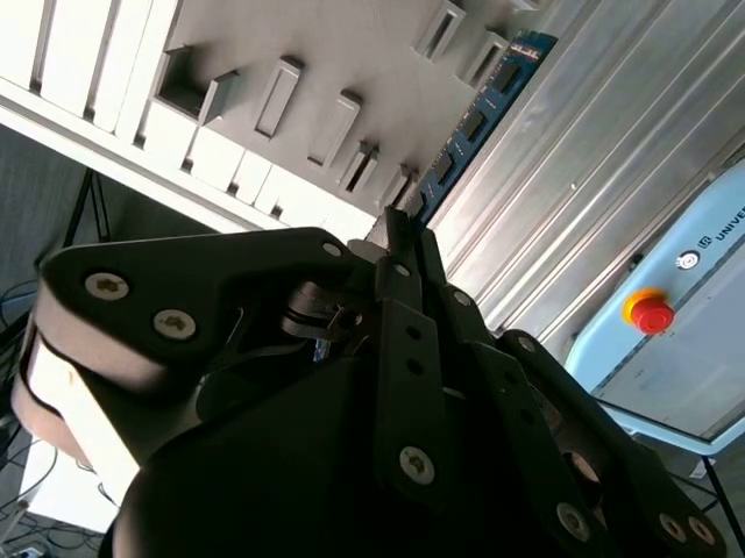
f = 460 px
How wide is the red button from the gripper's point of view? Measure in cm.
2.8 cm
I want to know how far the grey holder block located at (285, 76) is from the red button located at (653, 316). Measure in cm.
33.1 cm
In this picture, how far from the camera is the grey holder block located at (285, 76)? Measure in cm.
31.6 cm
